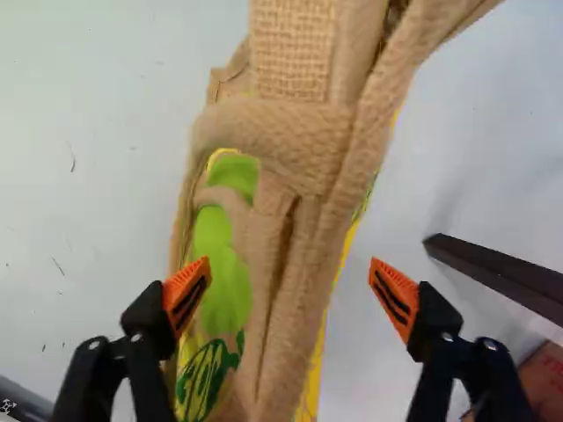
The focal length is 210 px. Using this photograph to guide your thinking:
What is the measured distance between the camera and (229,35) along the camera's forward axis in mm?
267

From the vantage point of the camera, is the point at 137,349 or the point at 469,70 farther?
the point at 469,70

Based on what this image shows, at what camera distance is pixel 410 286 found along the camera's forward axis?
0.461 ft

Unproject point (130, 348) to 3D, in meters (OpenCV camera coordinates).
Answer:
(-0.077, 0.062, 0.100)

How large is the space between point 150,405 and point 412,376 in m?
0.54

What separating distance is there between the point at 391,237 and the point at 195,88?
0.37 meters

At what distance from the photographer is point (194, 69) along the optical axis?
27.1 cm

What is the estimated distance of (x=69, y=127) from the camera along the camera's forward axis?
26.8 centimetres

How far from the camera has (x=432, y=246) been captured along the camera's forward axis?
34.9 cm

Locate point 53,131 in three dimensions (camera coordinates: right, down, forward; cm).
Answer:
(-31.5, -11.8, 26.7)

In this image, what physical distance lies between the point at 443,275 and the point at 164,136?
1.702ft

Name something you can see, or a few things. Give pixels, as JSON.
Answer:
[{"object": "tan strap", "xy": [298, 308]}, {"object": "bag", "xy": [220, 254]}]

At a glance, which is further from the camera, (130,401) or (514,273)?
(130,401)

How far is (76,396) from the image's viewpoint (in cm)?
7.9

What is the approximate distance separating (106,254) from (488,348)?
1.403 ft

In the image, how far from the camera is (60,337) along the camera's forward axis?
32.9 centimetres

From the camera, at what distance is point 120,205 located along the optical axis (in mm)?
298

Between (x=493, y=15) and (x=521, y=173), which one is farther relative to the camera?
(x=521, y=173)
